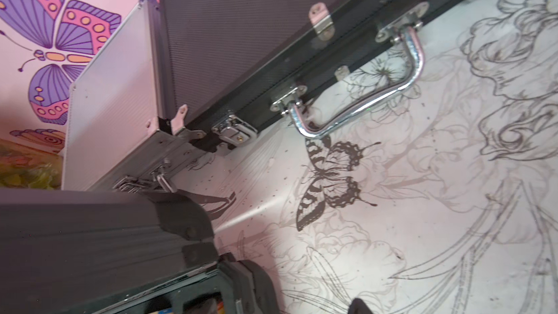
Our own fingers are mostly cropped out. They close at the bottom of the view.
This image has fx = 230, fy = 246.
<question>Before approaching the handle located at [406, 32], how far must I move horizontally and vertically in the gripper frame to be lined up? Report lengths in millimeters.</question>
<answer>You'd move 85 millimeters right and 106 millimeters up.</answer>
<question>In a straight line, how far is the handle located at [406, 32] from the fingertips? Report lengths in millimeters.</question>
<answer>About 184 millimeters straight-line.</answer>
